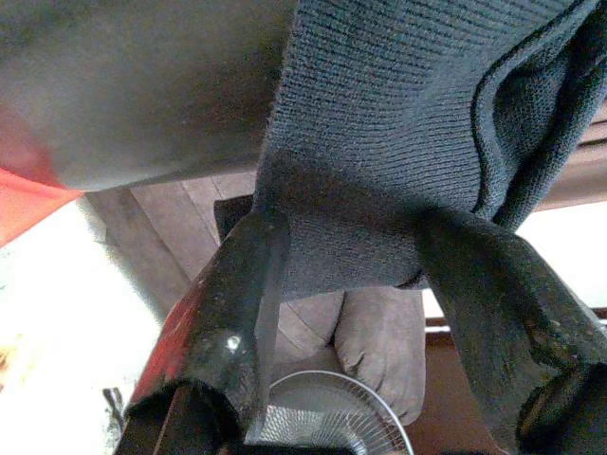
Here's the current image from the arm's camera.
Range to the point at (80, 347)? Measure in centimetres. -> 74.5 cm.
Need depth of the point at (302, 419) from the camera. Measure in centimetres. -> 81.0 cm.
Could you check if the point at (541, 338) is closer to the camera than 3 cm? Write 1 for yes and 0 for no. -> 0
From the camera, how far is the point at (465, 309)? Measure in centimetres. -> 7.7 cm.
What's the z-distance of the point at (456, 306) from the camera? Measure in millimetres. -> 81 mm.
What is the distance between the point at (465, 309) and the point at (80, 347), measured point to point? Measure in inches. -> 33.2 in.
